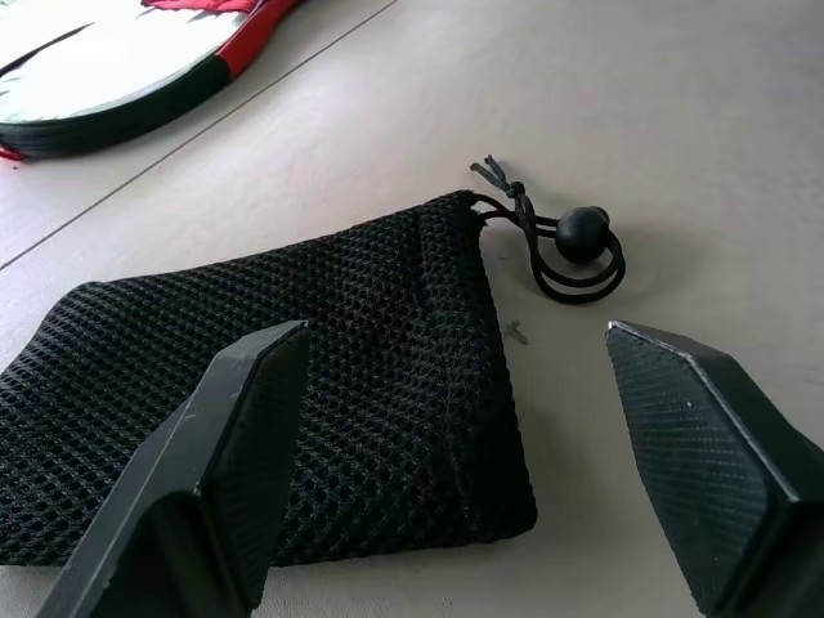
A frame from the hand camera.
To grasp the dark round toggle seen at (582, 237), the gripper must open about 15 millimeters.
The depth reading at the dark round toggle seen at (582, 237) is 153 millimeters.
